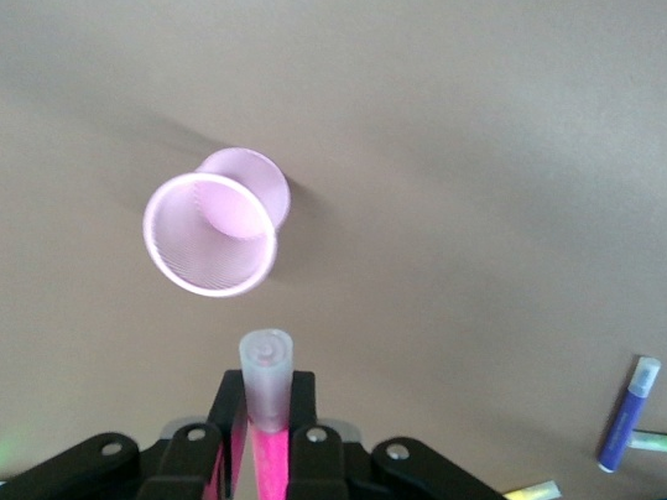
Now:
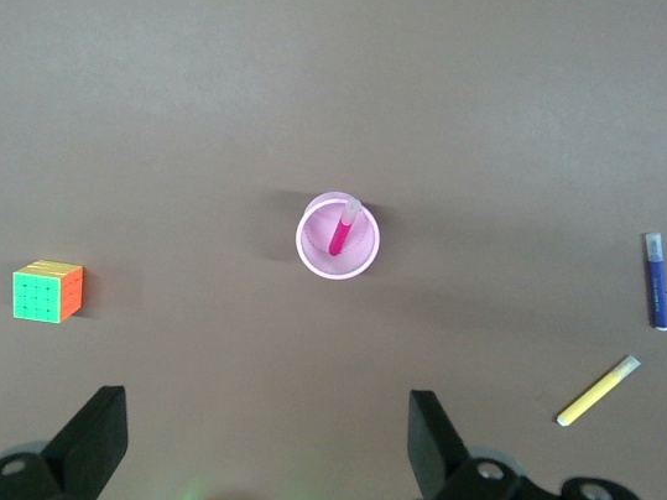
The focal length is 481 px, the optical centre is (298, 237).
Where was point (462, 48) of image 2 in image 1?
[493, 5]
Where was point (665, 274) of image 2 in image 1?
[641, 411]
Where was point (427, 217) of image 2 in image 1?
[356, 241]
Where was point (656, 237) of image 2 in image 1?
[653, 366]
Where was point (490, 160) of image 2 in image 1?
[472, 193]
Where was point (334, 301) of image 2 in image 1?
[202, 306]
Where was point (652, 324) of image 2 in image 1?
[596, 461]
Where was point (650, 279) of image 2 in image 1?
[618, 411]
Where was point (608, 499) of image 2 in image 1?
on the gripper
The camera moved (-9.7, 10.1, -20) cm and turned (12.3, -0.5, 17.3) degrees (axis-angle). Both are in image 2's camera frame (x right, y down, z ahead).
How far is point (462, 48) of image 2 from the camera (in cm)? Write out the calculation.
In image 1: (493, 5)
Lens distortion: small
Corrected for the turn = (493, 5) rotated by (-12.3, 0.5, -17.3) degrees = (424, 77)
Shift in x = 424 - 462 = -38 px
Pixels from centre = 424 - 298 = 126 px
Depth = (focal length * move right - pixels from centre * move ahead) / shift = (481 * (-9.7) - 126 * (-20)) / (-38) = (-4665.7 - (-2520)) / (-38) = -2145.7 / (-38) = 56.5 cm
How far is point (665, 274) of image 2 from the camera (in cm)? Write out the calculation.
In image 1: (641, 411)
Lens distortion: small
Corrected for the turn = (641, 411) rotated by (-12.3, 0.5, -17.3) degrees = (732, 412)
Shift in y = 412 - 274 = 138 px
Pixels from centre = 412 - 237 = 175 px
Depth = (focal length * move down - pixels from centre * move ahead) / shift = (481 * 10.1 - 175 * (-20)) / 138 = (4858.1 - (-3500)) / 138 = 8358.1 / 138 = 60.6 cm
